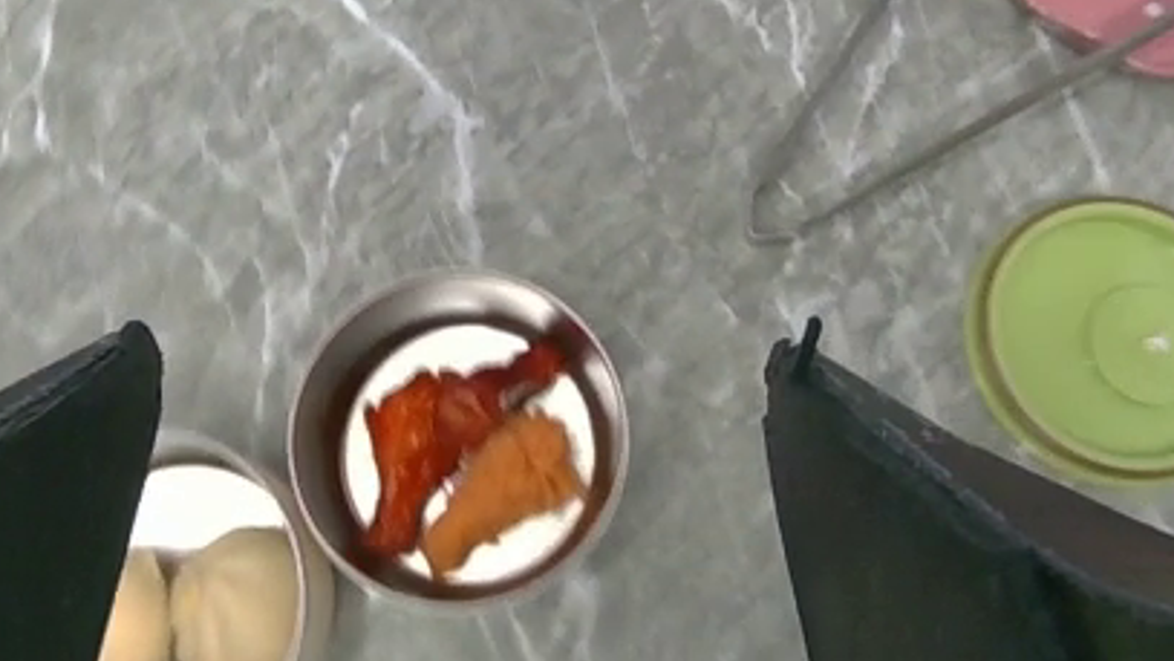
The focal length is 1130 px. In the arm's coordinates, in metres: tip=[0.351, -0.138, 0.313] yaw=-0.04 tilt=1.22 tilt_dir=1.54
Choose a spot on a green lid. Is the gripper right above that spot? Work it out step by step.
Green lid: pixel (1120, 350)
Going straight down, the gripper lands at: (519, 529)
Error right in the image ≈ 0.231 m
Error up in the image ≈ 0.069 m
Image right, in the arm's axes = (cos(yaw), sin(yaw)) = (cos(-0.04), sin(-0.04)) = (0.999, -0.040)
Image up, in the arm's axes = (-sin(yaw), cos(yaw)) = (0.040, 0.999)
Move = error right * image right + error up * image up = 0.231 * (0.999, -0.040) + 0.069 * (0.040, 0.999) = (0.234, 0.060) m
Goal = tip + move = (0.351, -0.138) + (0.234, 0.060) = (0.585, -0.078) m
Distance to move = sqrt(0.234^2 + 0.060^2) = 0.242 m
Lined up (within 0.02 m)? 0.242 >= 0.02, so no
